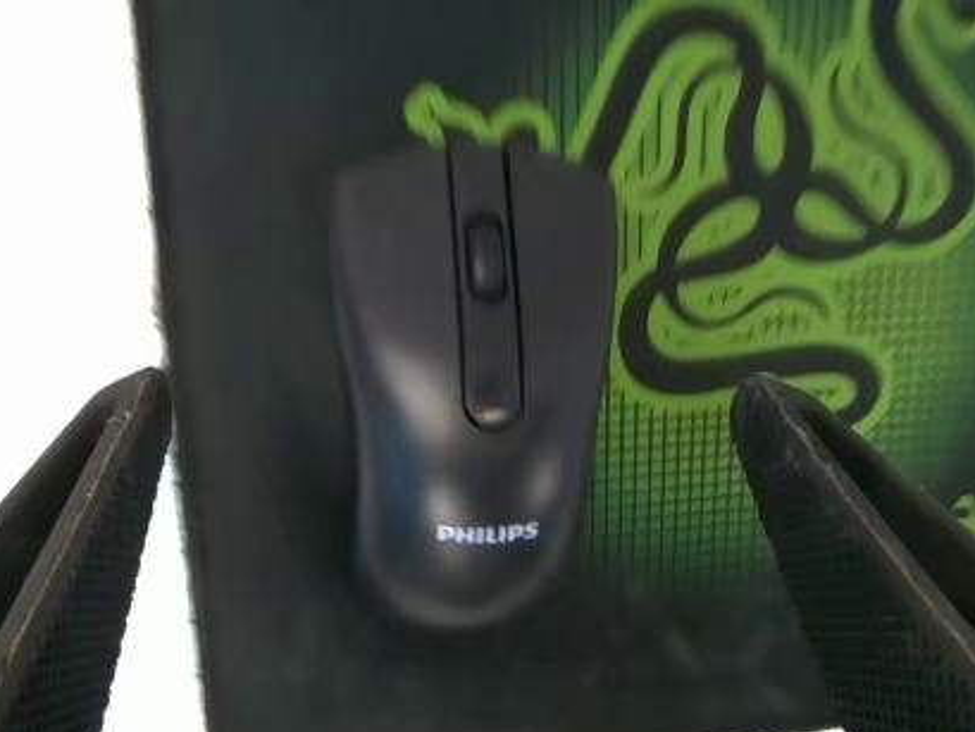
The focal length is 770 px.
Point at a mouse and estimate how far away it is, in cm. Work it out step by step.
Pixel: (470, 222)
Edges: (346, 383), (604, 383)
Apparent size = 604 − 346 = 258 px
Real size ≈ 5.2 cm
Depth = focal length × real size / apparent size = 770 × 5.2 / 258 = 15.5 cm
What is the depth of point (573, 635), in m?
0.200
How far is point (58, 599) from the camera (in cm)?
7.7
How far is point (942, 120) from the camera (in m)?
0.179
